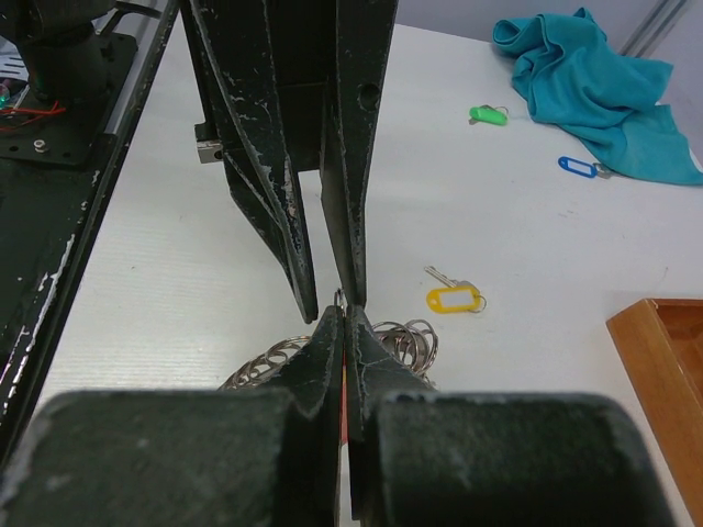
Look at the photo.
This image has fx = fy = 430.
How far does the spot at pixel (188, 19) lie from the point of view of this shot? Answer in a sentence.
The distance between the camera and the spot at pixel (188, 19) comes out to 147 mm.
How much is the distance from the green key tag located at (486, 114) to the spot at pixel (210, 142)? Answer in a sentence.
The 3D distance between the green key tag located at (486, 114) and the spot at pixel (210, 142) comes to 427 mm.
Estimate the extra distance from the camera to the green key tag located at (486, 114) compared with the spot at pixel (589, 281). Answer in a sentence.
The distance from the camera to the green key tag located at (486, 114) exceeds that to the spot at pixel (589, 281) by 111 mm.
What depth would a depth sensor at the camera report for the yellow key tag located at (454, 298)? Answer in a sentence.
Measured from the camera, the yellow key tag located at (454, 298) is 368 mm away.
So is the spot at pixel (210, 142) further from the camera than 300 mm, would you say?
No.
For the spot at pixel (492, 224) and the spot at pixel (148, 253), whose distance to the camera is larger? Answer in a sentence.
Seen from the camera, of the spot at pixel (492, 224) and the spot at pixel (148, 253) the further one is the spot at pixel (492, 224).
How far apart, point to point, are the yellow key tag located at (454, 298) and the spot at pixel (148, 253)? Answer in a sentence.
In the real scene, the yellow key tag located at (454, 298) and the spot at pixel (148, 253) are separated by 253 mm, point to point.
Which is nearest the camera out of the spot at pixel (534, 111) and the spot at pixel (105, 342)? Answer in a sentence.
Of the spot at pixel (534, 111) and the spot at pixel (105, 342), the shallower in depth is the spot at pixel (105, 342).
